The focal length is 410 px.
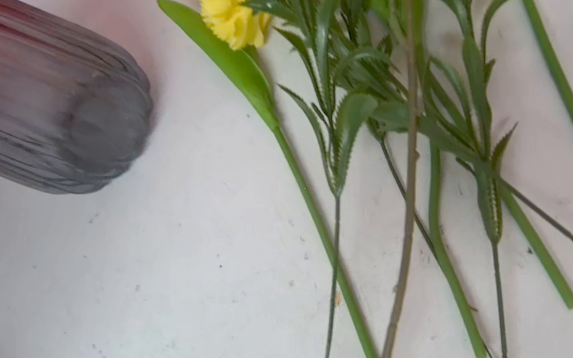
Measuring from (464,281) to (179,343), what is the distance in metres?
0.167

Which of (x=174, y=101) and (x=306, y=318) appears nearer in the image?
(x=306, y=318)

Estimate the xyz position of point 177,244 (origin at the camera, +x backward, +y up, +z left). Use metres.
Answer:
(-0.277, -0.037, 0.066)

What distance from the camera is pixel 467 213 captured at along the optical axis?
199 millimetres

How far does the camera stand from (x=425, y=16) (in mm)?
228

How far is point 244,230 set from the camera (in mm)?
257

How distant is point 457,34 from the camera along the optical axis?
0.217m

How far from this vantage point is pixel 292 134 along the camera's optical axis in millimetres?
256

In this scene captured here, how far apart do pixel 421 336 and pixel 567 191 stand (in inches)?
3.73

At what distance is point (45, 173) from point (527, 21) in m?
0.294

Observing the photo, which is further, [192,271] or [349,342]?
[192,271]

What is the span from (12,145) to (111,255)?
0.087 m

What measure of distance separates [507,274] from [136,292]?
0.221 meters

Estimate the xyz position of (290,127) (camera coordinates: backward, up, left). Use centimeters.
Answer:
(-25.8, 3.0, -0.4)

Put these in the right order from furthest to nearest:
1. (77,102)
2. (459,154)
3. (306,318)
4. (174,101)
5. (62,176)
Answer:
(174,101) → (62,176) → (77,102) → (306,318) → (459,154)

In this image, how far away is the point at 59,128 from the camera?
261 millimetres

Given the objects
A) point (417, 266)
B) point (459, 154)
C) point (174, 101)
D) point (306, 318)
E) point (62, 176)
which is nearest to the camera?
point (459, 154)

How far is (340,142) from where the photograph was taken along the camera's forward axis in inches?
7.65

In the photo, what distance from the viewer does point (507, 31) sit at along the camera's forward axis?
0.206m

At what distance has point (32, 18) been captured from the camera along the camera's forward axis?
246 millimetres

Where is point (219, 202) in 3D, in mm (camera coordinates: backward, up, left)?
(-270, -13, 40)

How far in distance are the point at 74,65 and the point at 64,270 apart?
137 mm

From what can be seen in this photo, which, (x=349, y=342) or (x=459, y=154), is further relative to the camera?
(x=349, y=342)
